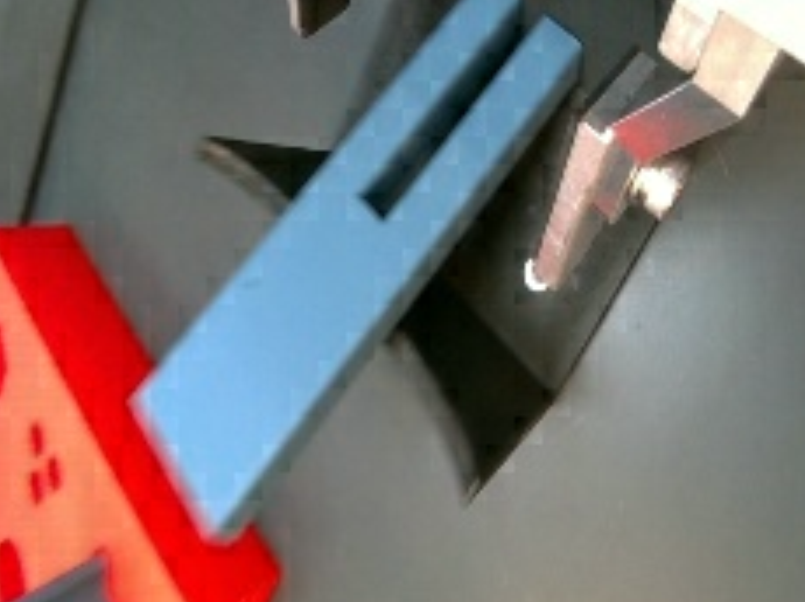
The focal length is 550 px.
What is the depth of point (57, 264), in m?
0.334
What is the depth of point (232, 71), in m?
0.281
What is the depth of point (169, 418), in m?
0.149
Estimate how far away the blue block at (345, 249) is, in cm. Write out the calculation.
Physical size ~ 4.2 cm
Edge pixels: (291, 208), (411, 299)
Apparent size = sqrt((411 - 291)**2 + (299 - 208)**2) = 151 px
Depth = focal length * physical size / apparent size = 550 * 4.2 / 151 = 15.3 cm
